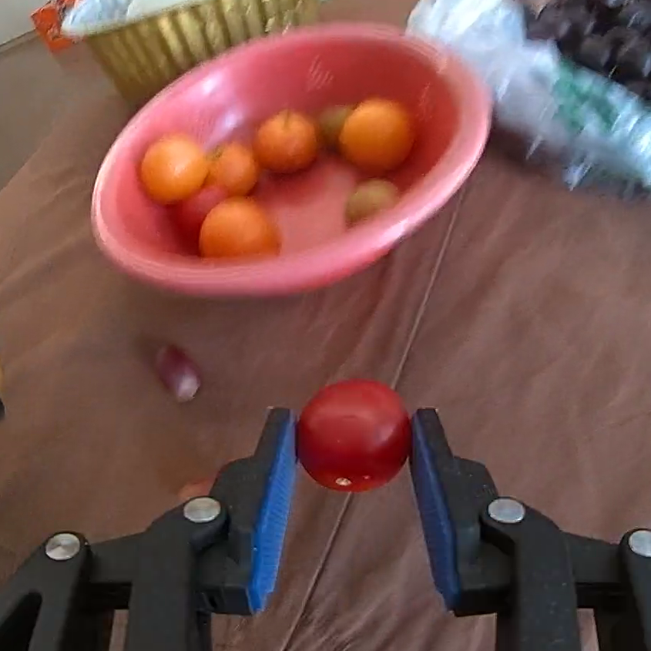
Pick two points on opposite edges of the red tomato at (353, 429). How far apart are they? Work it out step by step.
Physical size: about 2.9 cm
Endpoints: (353, 380), (353, 491)
Apparent size = 491 - 380 = 111 px
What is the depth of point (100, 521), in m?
0.173
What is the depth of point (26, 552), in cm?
16.7
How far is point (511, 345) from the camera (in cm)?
18.5
